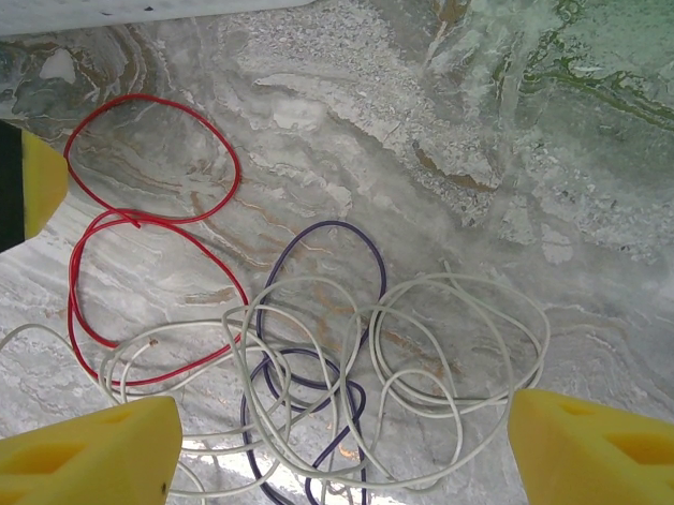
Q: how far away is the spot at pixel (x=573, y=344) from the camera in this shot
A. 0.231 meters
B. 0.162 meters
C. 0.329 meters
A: B. 0.162 meters
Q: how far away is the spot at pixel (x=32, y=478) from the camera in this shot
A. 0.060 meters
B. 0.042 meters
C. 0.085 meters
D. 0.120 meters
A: A. 0.060 meters
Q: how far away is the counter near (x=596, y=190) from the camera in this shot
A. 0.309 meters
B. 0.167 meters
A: B. 0.167 meters
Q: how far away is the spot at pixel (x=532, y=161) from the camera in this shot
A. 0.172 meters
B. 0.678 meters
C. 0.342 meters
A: A. 0.172 meters
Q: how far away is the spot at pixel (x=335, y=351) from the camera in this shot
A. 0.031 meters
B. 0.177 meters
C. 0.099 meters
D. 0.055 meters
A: B. 0.177 meters
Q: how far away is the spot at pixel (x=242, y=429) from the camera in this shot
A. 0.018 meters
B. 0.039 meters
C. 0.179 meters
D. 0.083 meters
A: C. 0.179 meters
